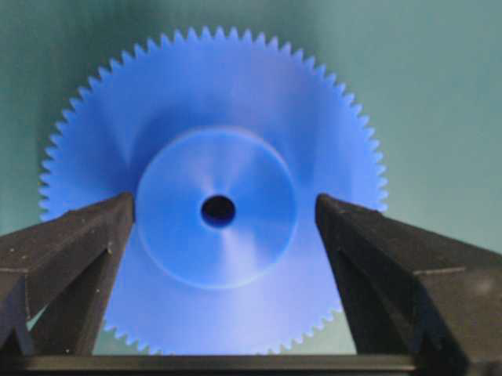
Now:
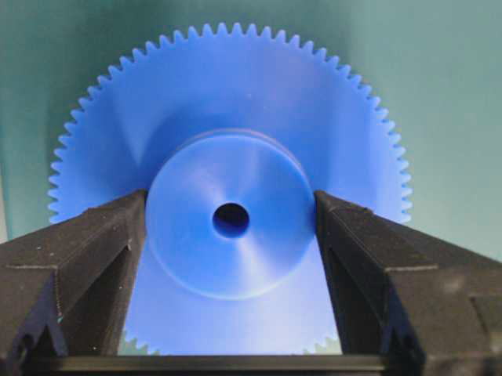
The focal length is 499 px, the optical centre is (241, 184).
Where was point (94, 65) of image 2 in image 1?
[83, 68]
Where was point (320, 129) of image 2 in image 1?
[299, 122]
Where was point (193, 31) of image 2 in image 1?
[179, 34]
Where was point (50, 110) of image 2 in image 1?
[41, 111]
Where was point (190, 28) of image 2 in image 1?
[176, 31]
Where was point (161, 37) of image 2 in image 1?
[149, 39]
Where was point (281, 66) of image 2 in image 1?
[261, 64]
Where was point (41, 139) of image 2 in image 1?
[33, 139]
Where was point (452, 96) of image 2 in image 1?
[421, 95]
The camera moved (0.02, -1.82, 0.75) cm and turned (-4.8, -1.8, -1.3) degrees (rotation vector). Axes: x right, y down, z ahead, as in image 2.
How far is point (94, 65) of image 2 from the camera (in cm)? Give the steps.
Match in image 1: (83, 68)
Lens distortion: small
Without the rotation = (83, 68) rotated by (4.8, 1.8, 1.3) degrees = (100, 21)
Parallax in y = 21 - 65 = -44 px
Pixels from centre = 21 - 184 = -163 px
Depth = (focal length × move down - pixels from centre × move ahead) / parallax = (499 × (-1.82) - (-163) × 0.75) / (-44) = (-908.18 - (-122.25)) / (-44) = -785.93 / (-44) = 17.9 cm
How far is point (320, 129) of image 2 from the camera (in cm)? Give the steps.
Match in image 1: (299, 122)
Lens distortion: small
Without the rotation = (299, 122) rotated by (4.8, 1.8, 1.3) degrees = (318, 80)
Parallax in y = 80 - 129 = -49 px
Pixels from centre = 80 - 184 = -104 px
Depth = (focal length × move down - pixels from centre × move ahead) / parallax = (499 × (-1.82) - (-104) × 0.75) / (-49) = (-908.18 - (-78)) / (-49) = -830.18 / (-49) = 16.9 cm
